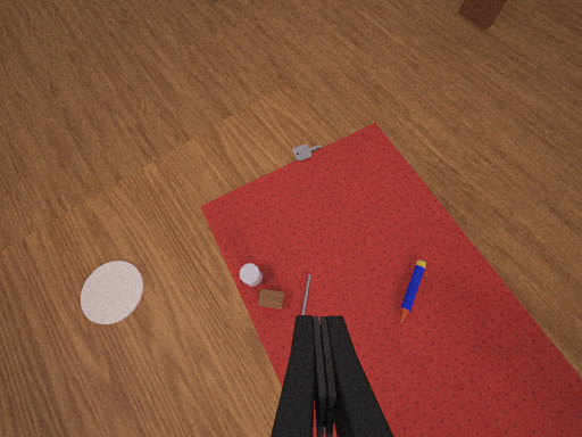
Q1. Estimate the distance from the camera to the marker. Answer in a sentence.
A1. The camera is separated from the marker by 15.0 inches.

Q2. Advance the TCP 4 inches along its approach direction: would it remain short of the cylinder? Yes or no?
A2. Yes

Q3. Looking at this photo, what's the depth of the hex key @ (x=306, y=295)? Answer in a sentence.
A3. The camera sees the hex key @ (x=306, y=295) at a depth of 15.4 inches.

Q4. Give the depth of the coaster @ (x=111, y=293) relative to the camera. Answer in a sentence.
A4. The camera is separated from the coaster by 15.8 inches.

Q5. Sideways, where's the marker compared to the fingertips? Answer in a sentence.
A5. The lateral move that lines the hand up with the marker is 5.9 inches right.

Q6. Are my finger tips less than 40 inches off from the key @ (x=304, y=151)? Yes or no?
A6. Yes

